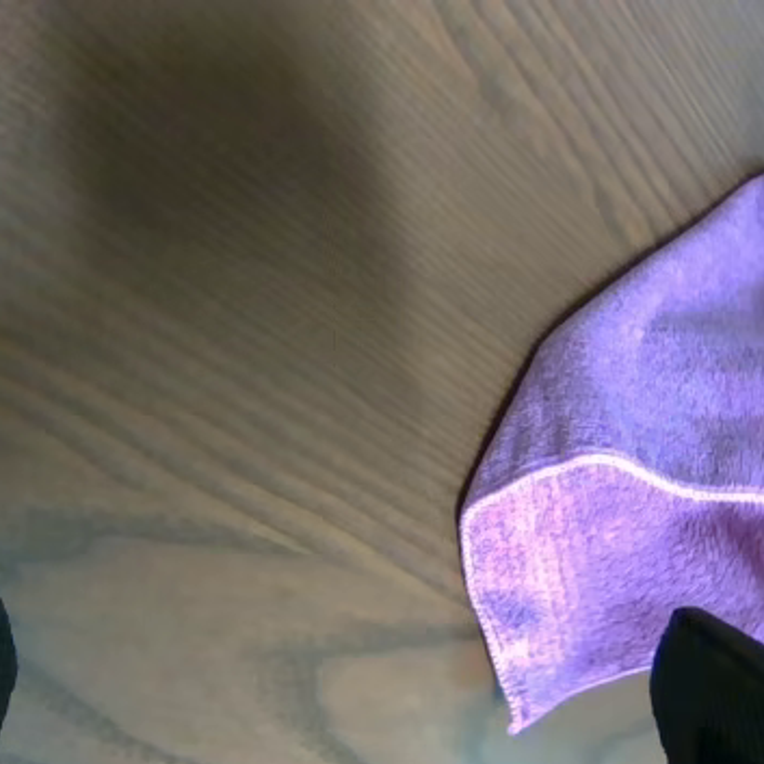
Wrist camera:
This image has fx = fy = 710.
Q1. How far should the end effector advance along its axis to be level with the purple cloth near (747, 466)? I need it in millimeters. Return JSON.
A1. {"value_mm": 200}

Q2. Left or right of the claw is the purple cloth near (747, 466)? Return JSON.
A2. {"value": "right"}

